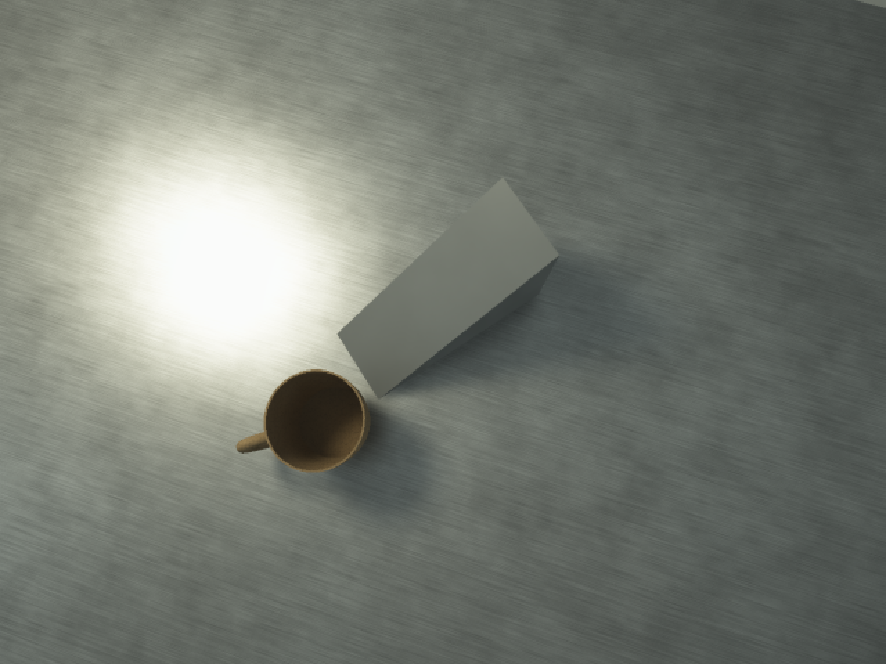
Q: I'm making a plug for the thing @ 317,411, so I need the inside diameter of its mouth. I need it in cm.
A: 7.5 centimeters.
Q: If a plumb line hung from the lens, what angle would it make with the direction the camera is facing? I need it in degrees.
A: 10°.
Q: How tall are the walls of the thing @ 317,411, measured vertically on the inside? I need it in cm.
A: 6.9 centimeters.
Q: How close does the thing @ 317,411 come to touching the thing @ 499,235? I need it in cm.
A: 1.2 centimeters.
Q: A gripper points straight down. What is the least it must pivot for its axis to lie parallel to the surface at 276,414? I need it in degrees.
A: 4°.
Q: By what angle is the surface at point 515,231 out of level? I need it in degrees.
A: 35°.
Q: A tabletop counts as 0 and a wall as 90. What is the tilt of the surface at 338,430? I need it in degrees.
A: 0°.
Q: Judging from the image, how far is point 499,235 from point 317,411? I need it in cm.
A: 22.3 centimeters.
